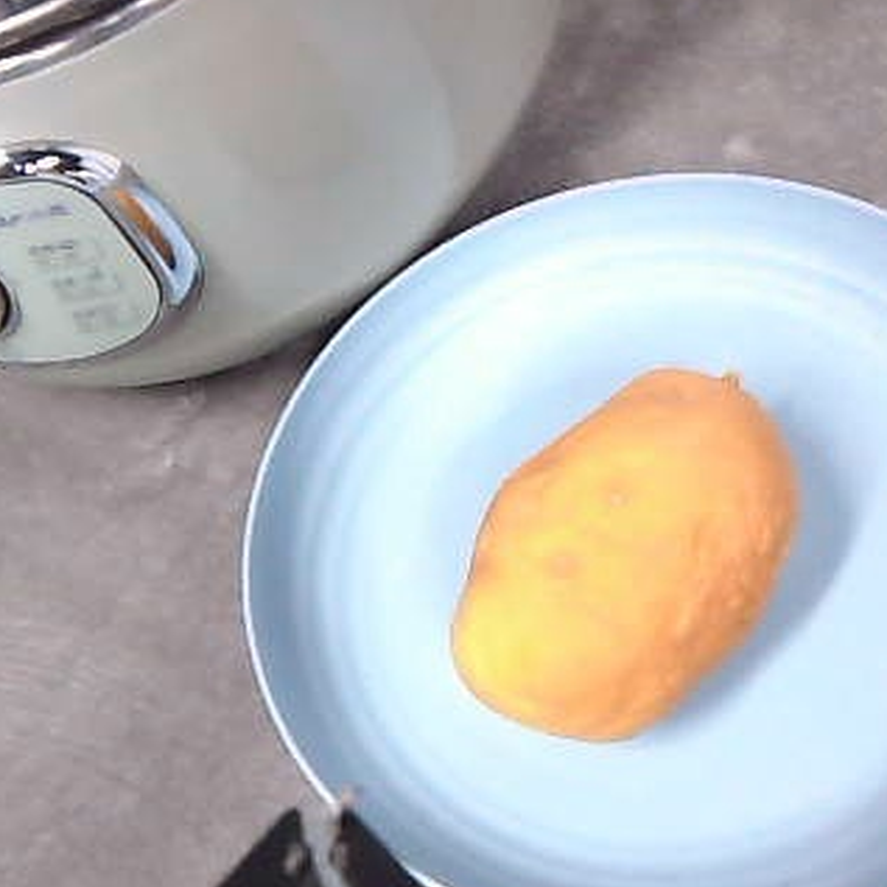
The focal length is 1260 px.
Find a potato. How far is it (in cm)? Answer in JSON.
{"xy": [628, 558], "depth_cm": 26.6}
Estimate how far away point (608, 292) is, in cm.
34.9
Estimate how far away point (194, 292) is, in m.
0.321
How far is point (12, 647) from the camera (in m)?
0.372
